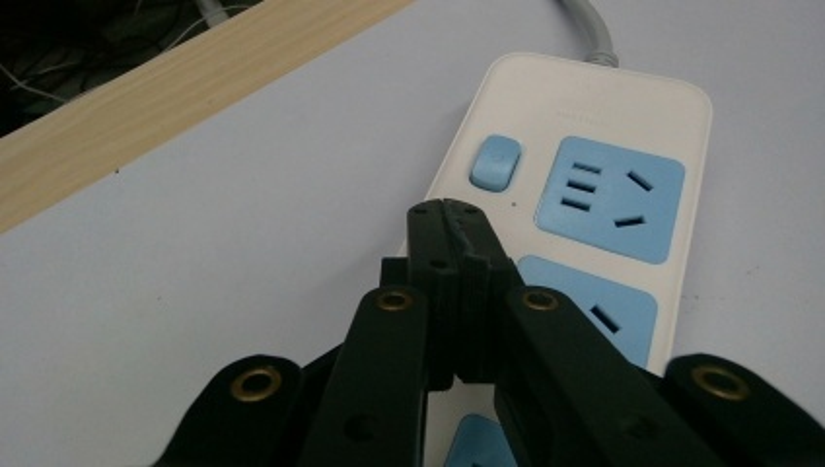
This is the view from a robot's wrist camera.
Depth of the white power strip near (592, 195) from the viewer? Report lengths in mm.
119 mm
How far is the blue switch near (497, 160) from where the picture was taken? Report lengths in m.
0.126 m
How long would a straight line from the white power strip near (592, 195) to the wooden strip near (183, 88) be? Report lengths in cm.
23.1 cm
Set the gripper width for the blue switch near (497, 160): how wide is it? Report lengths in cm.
1.2 cm
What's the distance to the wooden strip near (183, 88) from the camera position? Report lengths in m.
0.241 m
